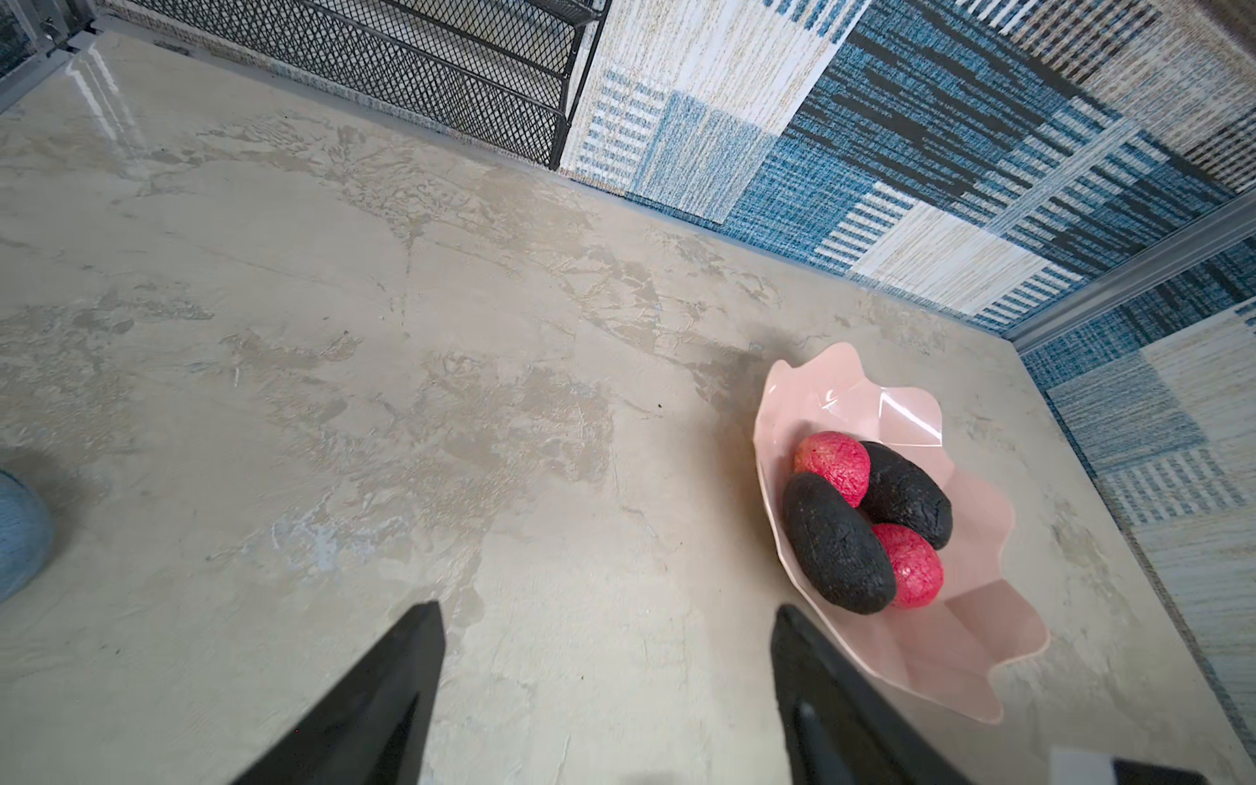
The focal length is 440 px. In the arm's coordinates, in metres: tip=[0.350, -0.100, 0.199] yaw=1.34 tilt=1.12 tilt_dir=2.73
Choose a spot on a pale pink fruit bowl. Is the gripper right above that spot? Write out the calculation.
Pale pink fruit bowl: pixel (935, 649)
Where the gripper would land: (476, 685)
Gap right in the image ≈ 0.321 m
Gap up in the image ≈ 0.022 m
Image right, in the arm's axes = (cos(yaw), sin(yaw)) = (cos(1.34), sin(1.34)) = (0.229, 0.973)
Image up, in the arm's axes = (-sin(yaw), cos(yaw)) = (-0.973, 0.229)
Move = gap right × image right + gap up × image up = 0.321 × (0.229, 0.973) + 0.022 × (-0.973, 0.229) = (0.052, 0.317) m
New position = tip + move = (0.350, -0.100) + (0.052, 0.317) = (0.402, 0.217) m
Length of the move = √(0.052² + 0.317²) = 0.321 m
Lined up (within 0.02 m)? 0.321 ≥ 0.02, so no
